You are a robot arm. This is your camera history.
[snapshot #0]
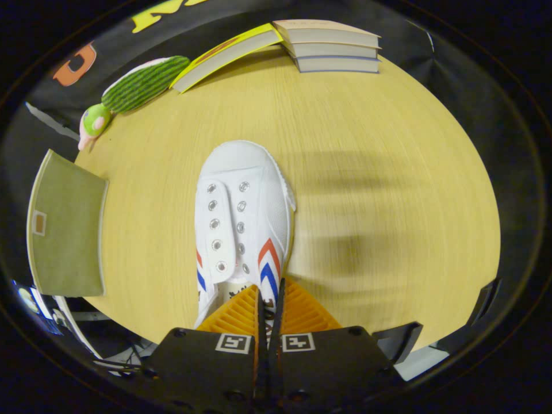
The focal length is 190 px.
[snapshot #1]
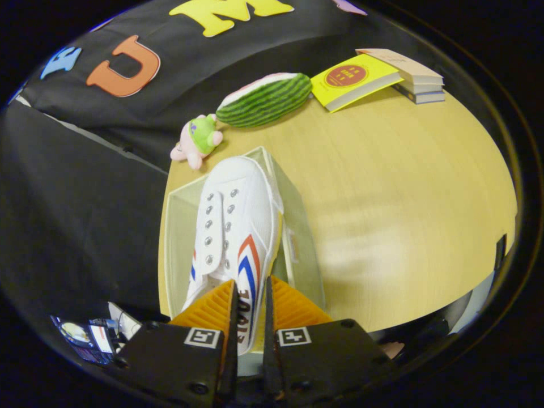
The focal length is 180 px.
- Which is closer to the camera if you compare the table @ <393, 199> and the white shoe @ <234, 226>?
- The white shoe
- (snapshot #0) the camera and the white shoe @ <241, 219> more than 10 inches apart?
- No
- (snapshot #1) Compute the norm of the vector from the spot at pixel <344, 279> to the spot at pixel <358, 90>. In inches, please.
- 19 inches
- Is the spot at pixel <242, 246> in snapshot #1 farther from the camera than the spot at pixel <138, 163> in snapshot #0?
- No
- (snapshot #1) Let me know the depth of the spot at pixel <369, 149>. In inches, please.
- 13 inches
